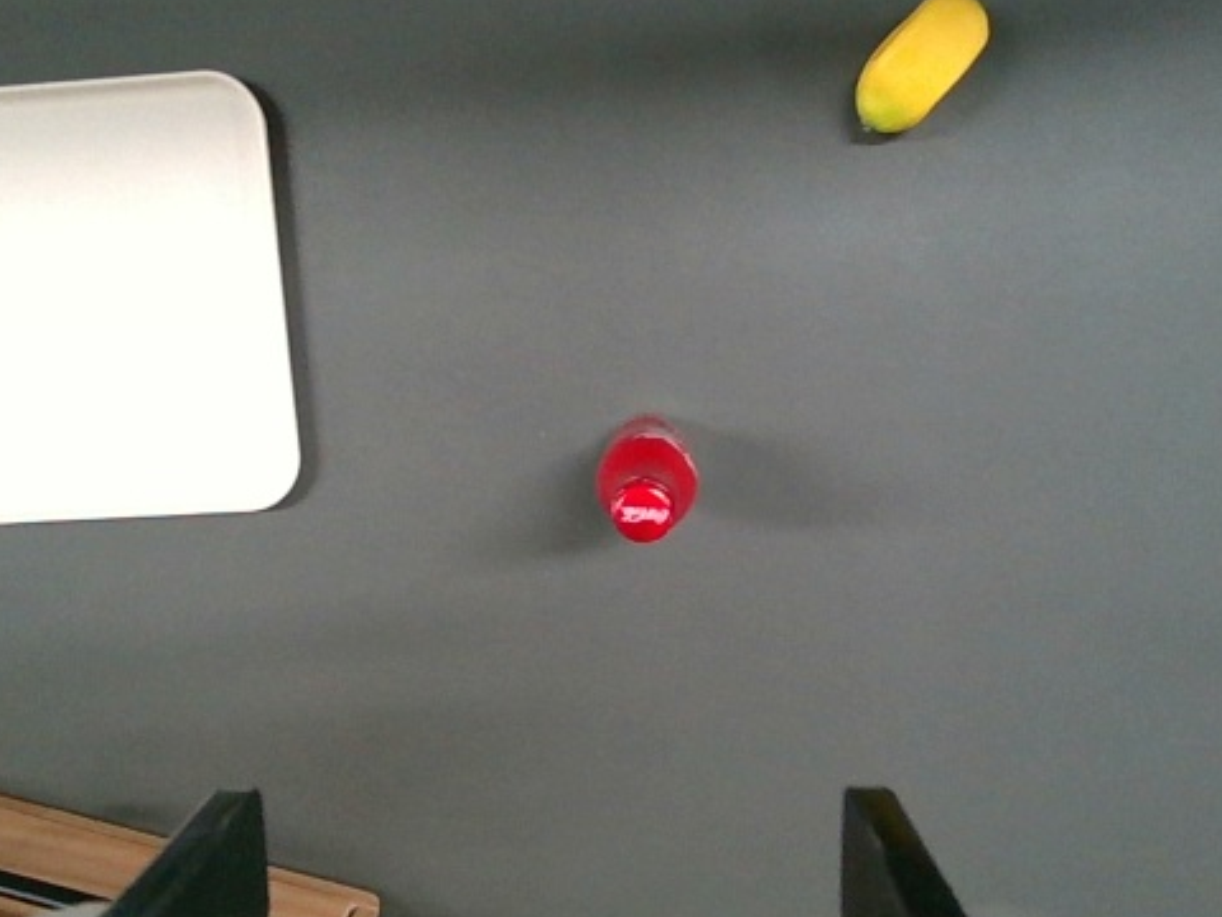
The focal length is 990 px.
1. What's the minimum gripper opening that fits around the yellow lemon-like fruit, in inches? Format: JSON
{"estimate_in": 1.7}
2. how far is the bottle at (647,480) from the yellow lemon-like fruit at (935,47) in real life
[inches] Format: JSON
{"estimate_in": 11.6}
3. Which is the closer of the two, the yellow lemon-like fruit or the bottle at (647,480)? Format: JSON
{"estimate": "bottle"}
